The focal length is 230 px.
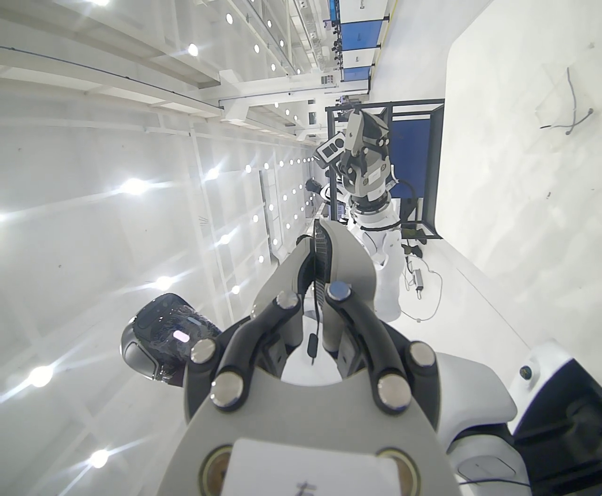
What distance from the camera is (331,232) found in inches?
4.29

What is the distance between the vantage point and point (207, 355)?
0.236ft

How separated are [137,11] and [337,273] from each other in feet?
17.970

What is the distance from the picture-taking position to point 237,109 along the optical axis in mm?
5362

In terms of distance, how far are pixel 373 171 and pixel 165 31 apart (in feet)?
18.001

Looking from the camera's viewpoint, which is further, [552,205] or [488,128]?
[488,128]

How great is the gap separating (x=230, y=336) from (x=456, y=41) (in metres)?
0.921

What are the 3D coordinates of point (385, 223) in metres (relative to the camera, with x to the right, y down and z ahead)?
(0.138, -0.023, 0.404)

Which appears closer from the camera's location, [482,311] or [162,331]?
[162,331]

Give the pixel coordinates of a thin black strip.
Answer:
[312, 345]

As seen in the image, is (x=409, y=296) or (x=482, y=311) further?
(x=409, y=296)

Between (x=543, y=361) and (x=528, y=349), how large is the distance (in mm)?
622

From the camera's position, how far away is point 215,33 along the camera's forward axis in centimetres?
466.6

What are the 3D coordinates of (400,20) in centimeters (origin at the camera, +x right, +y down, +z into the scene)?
(148.6, -355.1, 352.0)

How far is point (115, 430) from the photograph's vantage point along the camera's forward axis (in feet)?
10.674

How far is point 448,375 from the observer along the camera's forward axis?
49.5 cm

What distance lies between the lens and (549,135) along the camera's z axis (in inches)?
13.17

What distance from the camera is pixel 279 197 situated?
7.600m
